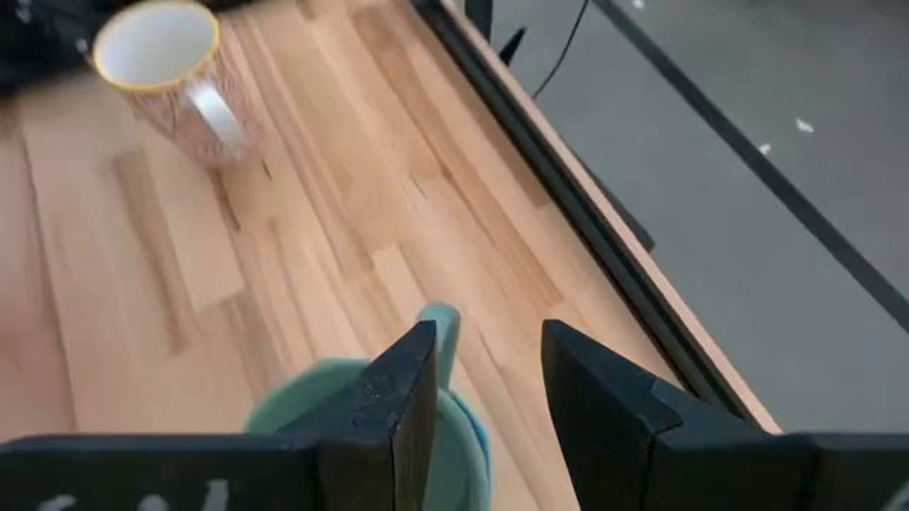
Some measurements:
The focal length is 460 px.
Does `assert z(the handle at (x=209, y=104)) <= z(the green mug at (x=459, y=484))` pass, with z the distance along the camera's optical axis?
No.
If paint floods the photo upward from the bottom, does the handle at (x=209, y=104) stay clear of it longer than the green mug at (x=459, y=484)?
Yes.
Moving sideways, through which edge could the handle at (x=209, y=104) leave the frame after the shorter trip: left or right?
Left.
A robot must accept the correct claim about distance to the camera. Which does it accept: the green mug at (x=459, y=484) is nearer or the handle at (x=209, y=104) is nearer?
The green mug is nearer.
Counting pixel rows from the top of the image, which of the green mug at (x=459, y=484) or the handle at (x=209, y=104) has the higher row index?
The green mug.
